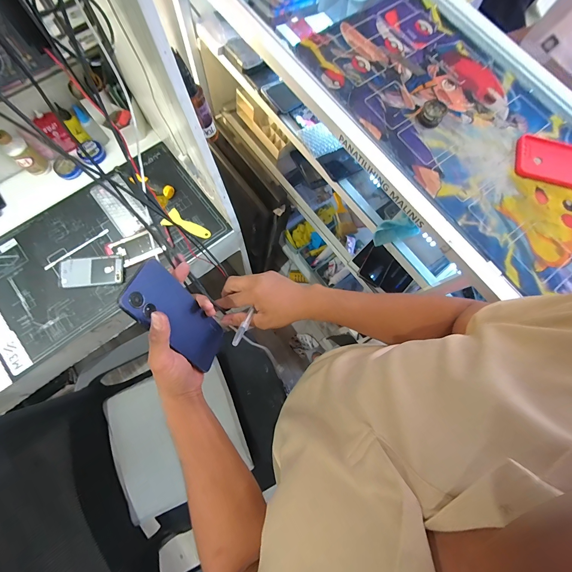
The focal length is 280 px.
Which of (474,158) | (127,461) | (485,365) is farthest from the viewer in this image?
(127,461)

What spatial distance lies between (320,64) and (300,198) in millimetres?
454

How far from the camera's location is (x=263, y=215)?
92.5 cm

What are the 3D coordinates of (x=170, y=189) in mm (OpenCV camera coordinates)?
(-295, -245, 719)

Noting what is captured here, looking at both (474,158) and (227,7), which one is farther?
(227,7)

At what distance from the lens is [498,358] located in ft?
0.663

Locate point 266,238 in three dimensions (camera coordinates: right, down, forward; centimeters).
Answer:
(-7.1, -17.5, 103.2)

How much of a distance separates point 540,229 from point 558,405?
1.345 feet

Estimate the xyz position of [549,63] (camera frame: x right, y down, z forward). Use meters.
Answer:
(0.530, -0.447, 0.567)

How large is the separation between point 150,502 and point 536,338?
3.077ft

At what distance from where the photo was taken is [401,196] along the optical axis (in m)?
0.456

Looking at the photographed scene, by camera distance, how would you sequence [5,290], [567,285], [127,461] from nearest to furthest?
[567,285] < [5,290] < [127,461]

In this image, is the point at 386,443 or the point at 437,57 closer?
the point at 386,443

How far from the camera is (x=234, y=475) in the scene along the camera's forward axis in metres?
0.363

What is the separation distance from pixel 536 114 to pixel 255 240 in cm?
79.7

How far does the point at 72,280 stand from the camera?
2.206ft

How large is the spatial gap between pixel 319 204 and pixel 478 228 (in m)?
0.870

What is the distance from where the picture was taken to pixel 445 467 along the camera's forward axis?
164 millimetres

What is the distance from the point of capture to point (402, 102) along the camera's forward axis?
49.1cm

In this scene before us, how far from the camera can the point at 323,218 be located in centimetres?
117.2

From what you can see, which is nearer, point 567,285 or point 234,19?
point 567,285

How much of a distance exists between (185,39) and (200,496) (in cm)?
97.8

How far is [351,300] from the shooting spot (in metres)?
0.426
